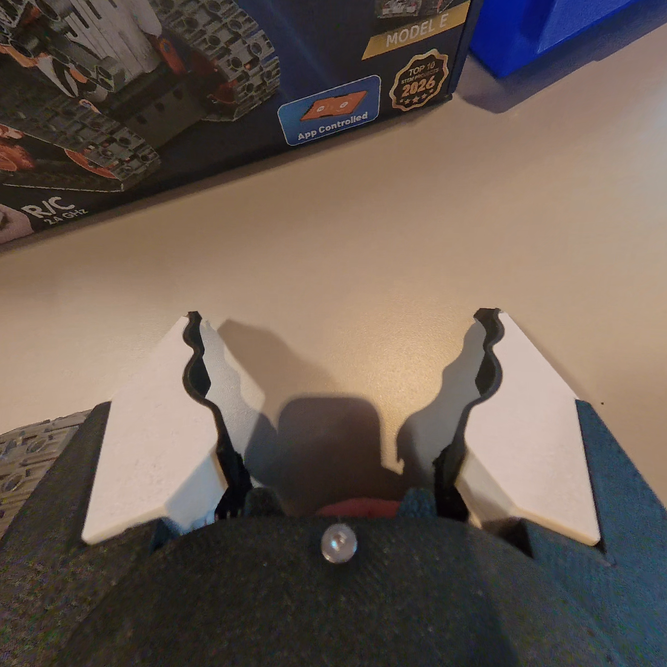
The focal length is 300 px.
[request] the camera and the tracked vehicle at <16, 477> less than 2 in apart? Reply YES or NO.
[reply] NO
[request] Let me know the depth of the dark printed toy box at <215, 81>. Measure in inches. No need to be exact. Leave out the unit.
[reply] 5
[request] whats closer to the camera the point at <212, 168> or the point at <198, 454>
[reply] point at <198, 454>
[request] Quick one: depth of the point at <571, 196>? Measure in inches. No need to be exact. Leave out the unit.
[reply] 6
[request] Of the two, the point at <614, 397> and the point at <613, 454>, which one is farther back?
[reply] point at <614, 397>
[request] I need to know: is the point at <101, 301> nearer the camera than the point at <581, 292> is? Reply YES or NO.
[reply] NO
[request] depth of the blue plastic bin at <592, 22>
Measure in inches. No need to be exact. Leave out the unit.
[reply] 6
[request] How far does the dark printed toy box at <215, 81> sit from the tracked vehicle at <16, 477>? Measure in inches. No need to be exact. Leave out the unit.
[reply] 6
